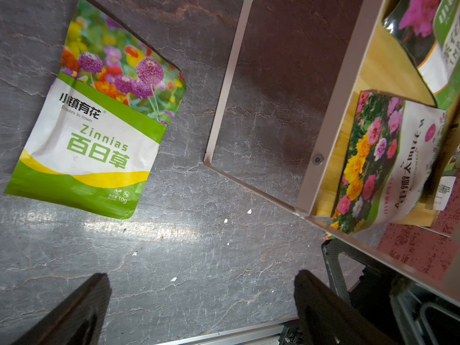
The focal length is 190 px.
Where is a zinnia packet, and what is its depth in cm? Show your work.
Pixel: (116, 92)
Endpoints: (70, 206), (135, 37)
Apparent size = sqrt((135 - 70)^2 + (206 - 37)^2) = 181 px
Physical size: about 17.4 cm
Distance from the camera = focal length * physical size / apparent size = 190 * 17.4 / 181 = 18.3 cm
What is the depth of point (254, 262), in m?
0.373
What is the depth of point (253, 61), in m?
0.266
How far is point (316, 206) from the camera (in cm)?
13.1
